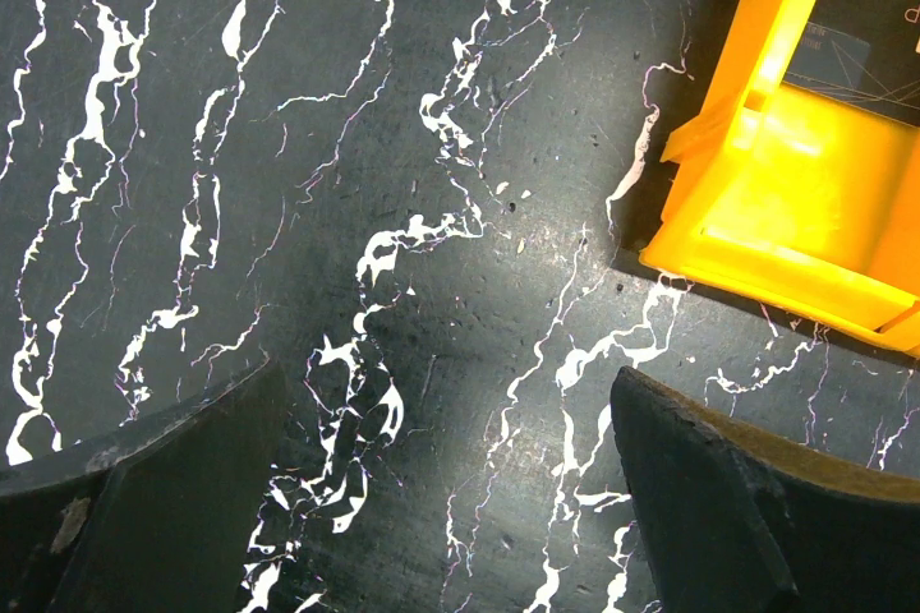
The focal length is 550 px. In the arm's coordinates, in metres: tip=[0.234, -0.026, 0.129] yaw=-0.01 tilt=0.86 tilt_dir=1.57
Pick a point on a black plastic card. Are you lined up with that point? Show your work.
Black plastic card: at (878, 45)
Where the gripper would land if it went straight down: (447, 343)
Error right in the image ≈ 0.196 m
Error up in the image ≈ 0.138 m
Image right, in the arm's axes = (cos(yaw), sin(yaw)) = (cos(-0.01), sin(-0.01)) = (1.000, -0.010)
Image up, in the arm's axes = (-sin(yaw), cos(yaw)) = (0.010, 1.000)
Move = error right × image right + error up × image up = 0.196 × (1.000, -0.010) + 0.138 × (0.010, 1.000) = (0.197, 0.136) m
New position = tip + move = (0.234, -0.026) + (0.197, 0.136) = (0.431, 0.110) m
Length of the move = √(0.197² + 0.136²) = 0.239 m
Lined up (within 0.02 m)? 0.239 ≥ 0.02, so no
